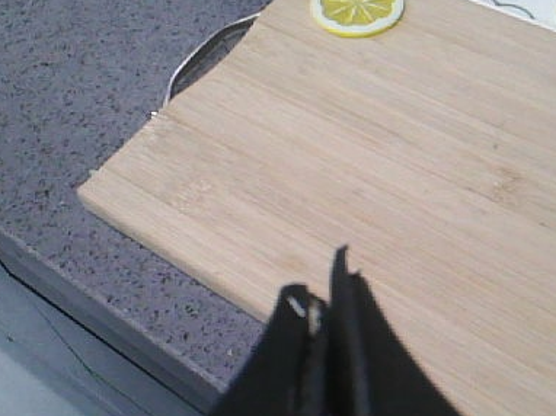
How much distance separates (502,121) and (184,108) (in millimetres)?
177

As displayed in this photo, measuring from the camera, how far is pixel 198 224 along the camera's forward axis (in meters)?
0.364

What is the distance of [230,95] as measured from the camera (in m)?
0.409

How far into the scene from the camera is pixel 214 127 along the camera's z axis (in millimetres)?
397

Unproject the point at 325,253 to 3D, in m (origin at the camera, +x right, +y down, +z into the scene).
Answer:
(0.023, 0.022, 0.348)

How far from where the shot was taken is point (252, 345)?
0.342 meters

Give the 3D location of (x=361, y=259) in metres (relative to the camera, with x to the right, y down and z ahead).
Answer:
(0.040, 0.025, 0.344)

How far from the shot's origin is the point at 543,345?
0.312m

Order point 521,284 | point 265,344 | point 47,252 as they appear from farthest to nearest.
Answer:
point 47,252 → point 521,284 → point 265,344

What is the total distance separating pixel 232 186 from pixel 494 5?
0.714 ft

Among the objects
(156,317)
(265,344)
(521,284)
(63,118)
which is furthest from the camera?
(63,118)

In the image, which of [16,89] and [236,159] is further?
[16,89]

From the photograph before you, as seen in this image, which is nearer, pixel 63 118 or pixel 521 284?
pixel 521 284

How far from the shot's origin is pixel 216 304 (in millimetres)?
355

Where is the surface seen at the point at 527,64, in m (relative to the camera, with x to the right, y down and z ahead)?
(0.144, -0.082, 0.402)

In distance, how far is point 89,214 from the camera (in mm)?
391

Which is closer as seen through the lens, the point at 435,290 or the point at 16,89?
the point at 435,290

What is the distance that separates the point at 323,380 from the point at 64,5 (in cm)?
45.4

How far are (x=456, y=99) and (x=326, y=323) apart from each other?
12.50 inches

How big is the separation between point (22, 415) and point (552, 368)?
1065mm

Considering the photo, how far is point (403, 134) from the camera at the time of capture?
1.256 feet

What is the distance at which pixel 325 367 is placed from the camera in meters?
0.093

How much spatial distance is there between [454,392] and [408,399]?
0.789ft
